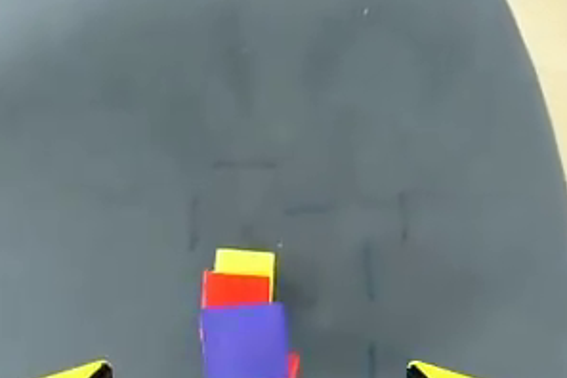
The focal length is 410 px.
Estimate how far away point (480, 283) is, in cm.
29.6
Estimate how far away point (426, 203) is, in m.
0.314
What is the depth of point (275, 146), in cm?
32.5
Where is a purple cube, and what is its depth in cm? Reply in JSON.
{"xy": [243, 336], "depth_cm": 16.1}
